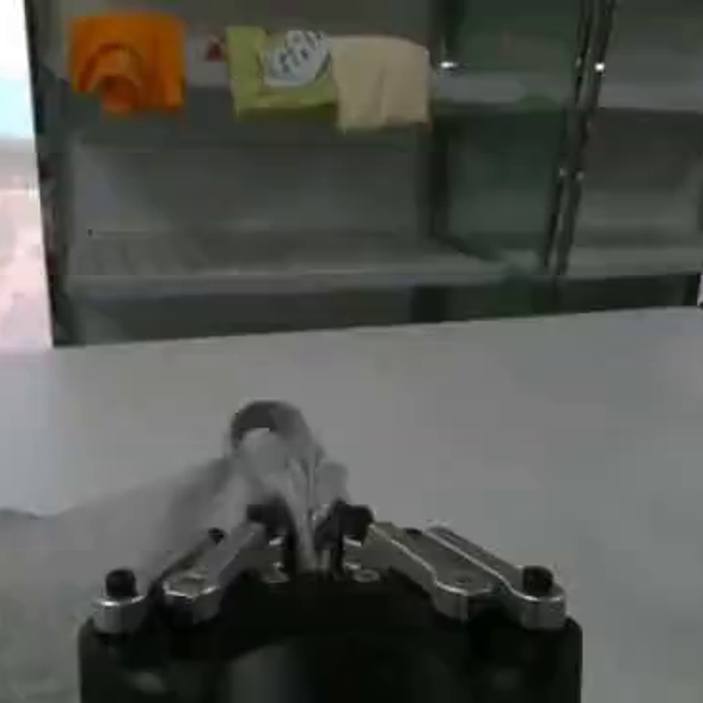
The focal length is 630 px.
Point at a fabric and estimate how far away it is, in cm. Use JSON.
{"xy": [127, 44], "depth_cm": 99.3}
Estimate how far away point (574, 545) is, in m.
0.334
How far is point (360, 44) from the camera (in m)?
1.122
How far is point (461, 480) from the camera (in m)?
0.393
